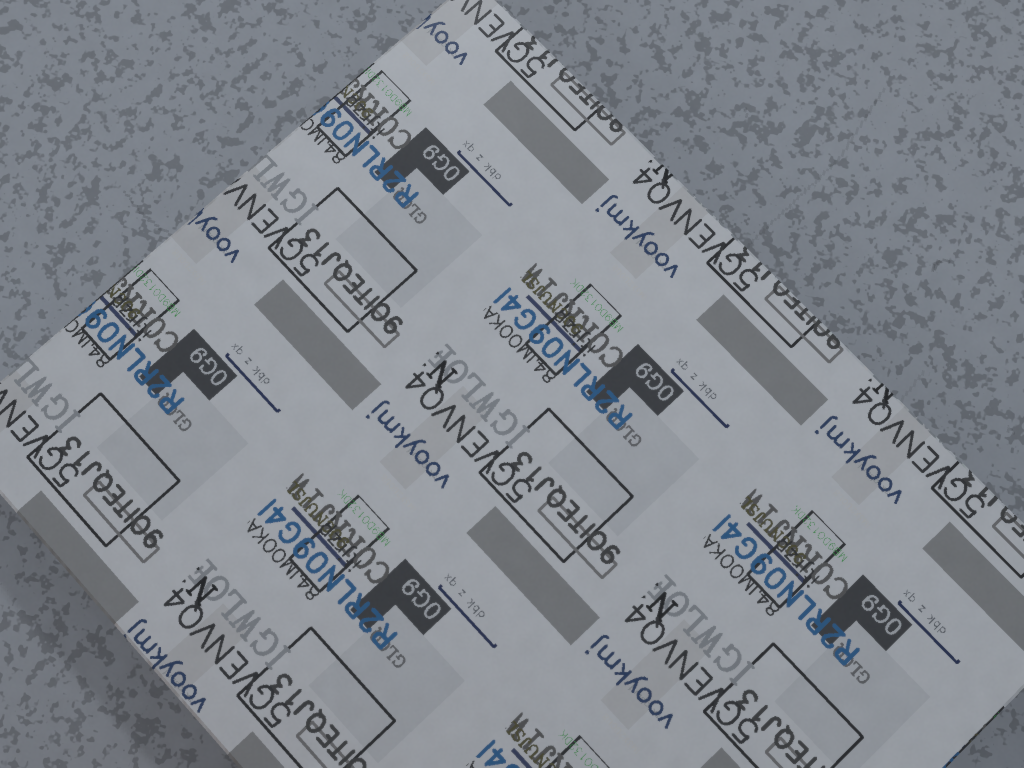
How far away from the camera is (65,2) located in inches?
16.27

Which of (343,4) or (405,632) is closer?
(405,632)

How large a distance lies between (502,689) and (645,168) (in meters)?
0.130

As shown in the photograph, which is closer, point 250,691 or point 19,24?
point 250,691

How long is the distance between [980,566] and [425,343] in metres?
0.140

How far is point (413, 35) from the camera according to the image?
1.247 ft

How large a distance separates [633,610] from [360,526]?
6.6 cm

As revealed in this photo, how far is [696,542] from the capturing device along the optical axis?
1.162 ft

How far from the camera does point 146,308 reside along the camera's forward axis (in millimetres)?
365

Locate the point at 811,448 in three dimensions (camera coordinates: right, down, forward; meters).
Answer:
(0.071, 0.015, 0.359)

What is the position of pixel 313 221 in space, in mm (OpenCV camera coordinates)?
(-48, -39, 370)

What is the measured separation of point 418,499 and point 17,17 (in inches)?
7.01

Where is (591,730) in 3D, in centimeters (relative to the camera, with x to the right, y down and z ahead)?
(1.8, 7.9, 34.5)

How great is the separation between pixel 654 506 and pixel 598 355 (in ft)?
0.126

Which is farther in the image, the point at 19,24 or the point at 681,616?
the point at 19,24

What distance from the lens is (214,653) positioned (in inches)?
13.71

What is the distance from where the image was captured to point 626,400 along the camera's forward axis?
1.185 feet

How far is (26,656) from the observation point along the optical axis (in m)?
0.377

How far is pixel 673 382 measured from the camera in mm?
362

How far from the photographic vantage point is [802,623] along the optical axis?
0.350 metres

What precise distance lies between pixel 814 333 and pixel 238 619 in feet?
0.497
